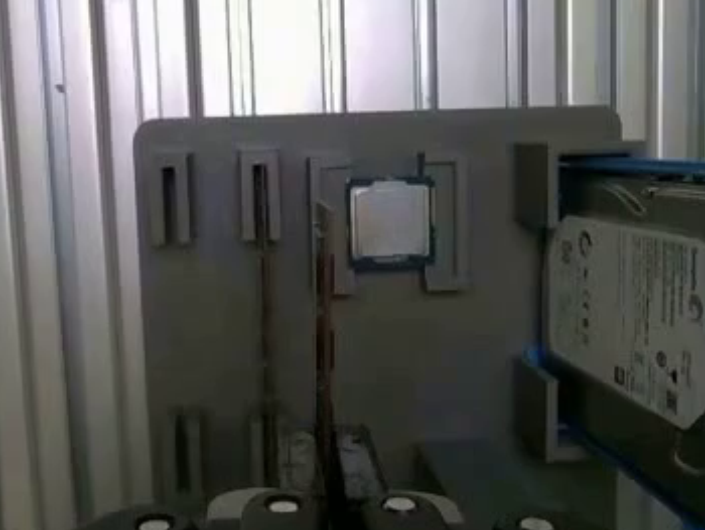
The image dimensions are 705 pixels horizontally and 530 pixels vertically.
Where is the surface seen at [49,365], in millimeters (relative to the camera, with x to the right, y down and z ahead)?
(-132, 44, 336)

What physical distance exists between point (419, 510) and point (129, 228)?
0.244 m

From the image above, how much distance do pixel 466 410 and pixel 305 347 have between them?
3.01 inches

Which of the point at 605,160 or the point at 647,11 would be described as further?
the point at 647,11

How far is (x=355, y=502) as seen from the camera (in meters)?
0.125

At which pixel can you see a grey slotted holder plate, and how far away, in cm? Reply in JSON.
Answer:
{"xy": [202, 343], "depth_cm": 33.7}

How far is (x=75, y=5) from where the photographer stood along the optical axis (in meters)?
0.316

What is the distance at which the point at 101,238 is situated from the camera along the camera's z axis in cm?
33.2

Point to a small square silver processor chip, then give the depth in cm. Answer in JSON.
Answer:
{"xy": [387, 222], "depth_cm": 32.8}

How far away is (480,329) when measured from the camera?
1.154 feet

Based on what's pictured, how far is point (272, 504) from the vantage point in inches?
4.81

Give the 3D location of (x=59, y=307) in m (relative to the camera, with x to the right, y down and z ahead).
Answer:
(-0.126, 0.018, 0.333)

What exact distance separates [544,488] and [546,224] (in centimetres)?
12.8

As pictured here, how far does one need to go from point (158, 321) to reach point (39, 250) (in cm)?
5.9

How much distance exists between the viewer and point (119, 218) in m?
0.332

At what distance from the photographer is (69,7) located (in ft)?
1.035

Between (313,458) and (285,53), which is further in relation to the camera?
(285,53)

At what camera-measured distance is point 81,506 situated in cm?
34.6

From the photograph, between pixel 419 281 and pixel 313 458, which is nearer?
pixel 313 458
